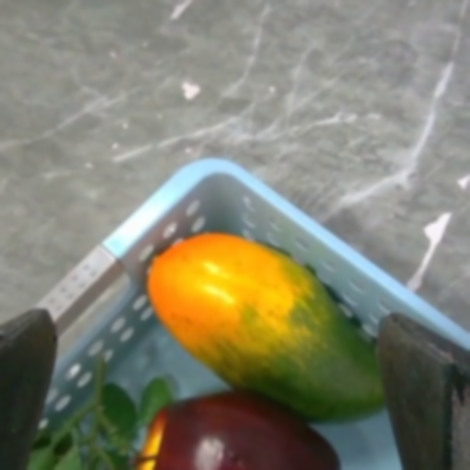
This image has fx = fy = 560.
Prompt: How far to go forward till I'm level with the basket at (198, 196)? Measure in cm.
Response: 9.5 centimetres

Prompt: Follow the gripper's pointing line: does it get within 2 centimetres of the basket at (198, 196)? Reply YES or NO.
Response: NO

